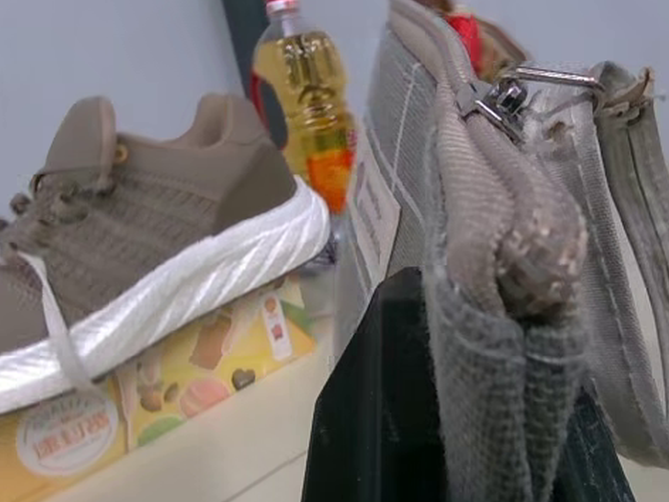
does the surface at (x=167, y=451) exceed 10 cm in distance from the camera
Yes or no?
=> yes
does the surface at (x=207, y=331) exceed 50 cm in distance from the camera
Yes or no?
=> no
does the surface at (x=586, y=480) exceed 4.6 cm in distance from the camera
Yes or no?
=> yes
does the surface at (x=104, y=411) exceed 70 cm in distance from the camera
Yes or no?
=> no
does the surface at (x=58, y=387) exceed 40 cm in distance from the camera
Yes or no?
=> no
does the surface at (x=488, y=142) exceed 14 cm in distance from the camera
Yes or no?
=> no
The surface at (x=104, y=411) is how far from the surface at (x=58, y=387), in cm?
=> 4.7 cm
